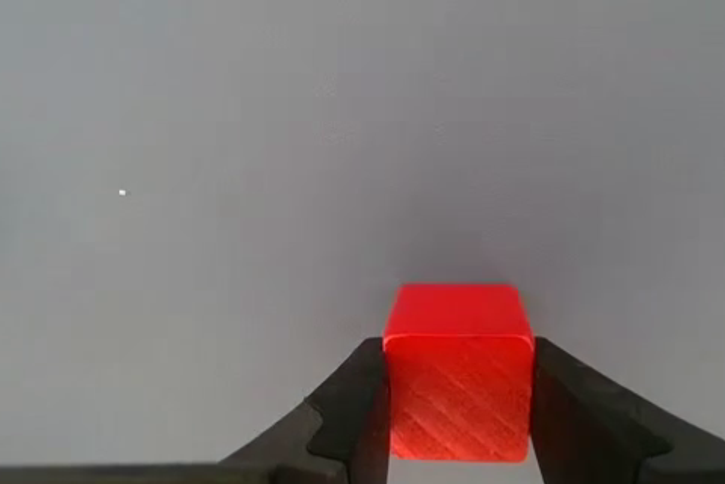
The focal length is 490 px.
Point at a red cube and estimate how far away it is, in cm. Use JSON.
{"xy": [455, 371], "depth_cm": 9.4}
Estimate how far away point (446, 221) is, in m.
0.113
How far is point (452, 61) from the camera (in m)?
0.102
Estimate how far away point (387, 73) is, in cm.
10.4
